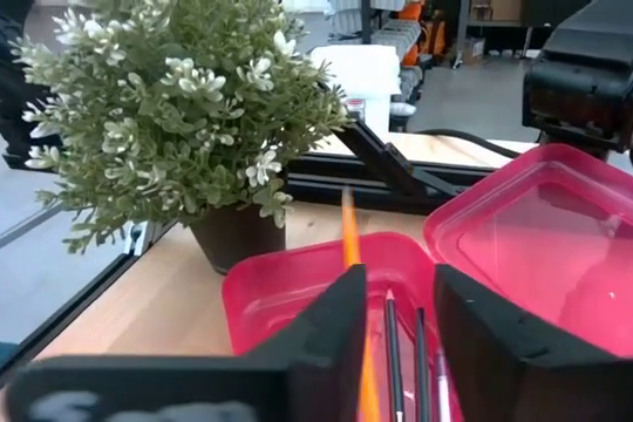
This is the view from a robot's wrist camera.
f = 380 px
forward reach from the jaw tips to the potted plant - 10 centimeters.
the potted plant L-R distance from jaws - Left 10 centimeters.
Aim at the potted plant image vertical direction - Up.
